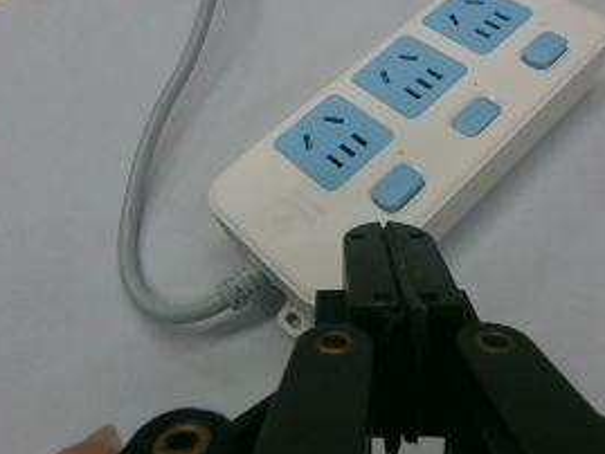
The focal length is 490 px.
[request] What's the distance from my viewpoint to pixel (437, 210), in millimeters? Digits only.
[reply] 161
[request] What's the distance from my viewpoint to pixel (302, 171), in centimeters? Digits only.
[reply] 17.8
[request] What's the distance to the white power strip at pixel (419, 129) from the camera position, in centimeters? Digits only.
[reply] 17.7
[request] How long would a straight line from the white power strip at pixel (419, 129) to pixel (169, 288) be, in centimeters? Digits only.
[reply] 11.6
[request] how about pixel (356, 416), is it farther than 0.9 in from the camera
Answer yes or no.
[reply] Yes.
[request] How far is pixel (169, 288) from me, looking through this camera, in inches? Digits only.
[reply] 7.9
